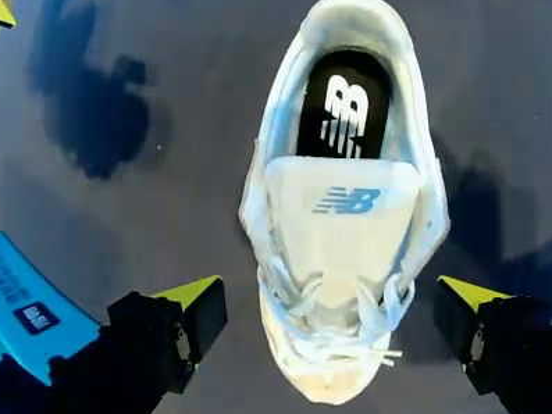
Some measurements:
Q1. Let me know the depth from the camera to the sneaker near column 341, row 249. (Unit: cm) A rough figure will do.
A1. 14 cm

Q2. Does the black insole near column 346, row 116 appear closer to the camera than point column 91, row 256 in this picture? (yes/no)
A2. yes

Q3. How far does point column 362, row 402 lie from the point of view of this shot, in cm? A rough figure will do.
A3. 25 cm

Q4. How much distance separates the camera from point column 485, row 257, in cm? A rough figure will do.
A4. 21 cm

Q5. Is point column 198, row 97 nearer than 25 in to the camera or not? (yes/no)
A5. yes

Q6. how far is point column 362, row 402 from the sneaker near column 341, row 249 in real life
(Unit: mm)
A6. 223 mm

